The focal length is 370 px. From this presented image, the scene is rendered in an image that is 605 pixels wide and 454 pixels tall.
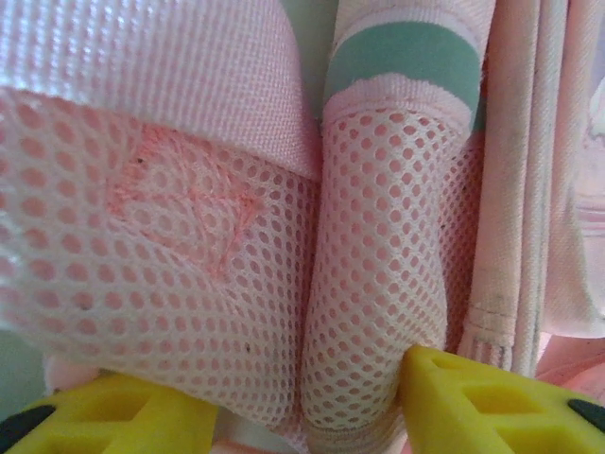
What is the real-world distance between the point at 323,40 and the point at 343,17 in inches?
0.67

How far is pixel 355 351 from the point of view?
7.8cm

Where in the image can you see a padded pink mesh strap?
(369, 266)

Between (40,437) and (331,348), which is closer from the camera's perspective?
(40,437)

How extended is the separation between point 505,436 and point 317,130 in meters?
0.068

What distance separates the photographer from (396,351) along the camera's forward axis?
0.262ft

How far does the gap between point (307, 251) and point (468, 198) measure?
0.165 feet

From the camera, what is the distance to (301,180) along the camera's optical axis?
0.081 metres

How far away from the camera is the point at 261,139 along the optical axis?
0.072 metres

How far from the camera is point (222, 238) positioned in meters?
0.072

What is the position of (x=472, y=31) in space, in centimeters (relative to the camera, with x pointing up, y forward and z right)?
(4.0, 7.5, 3.4)

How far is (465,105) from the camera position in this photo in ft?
0.246

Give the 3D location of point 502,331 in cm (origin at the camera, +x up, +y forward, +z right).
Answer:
(-2.7, 9.5, 5.1)

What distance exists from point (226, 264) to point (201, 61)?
0.121 feet

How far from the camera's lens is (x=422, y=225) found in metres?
0.077

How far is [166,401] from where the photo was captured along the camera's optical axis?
0.215ft

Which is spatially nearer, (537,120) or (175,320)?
(175,320)
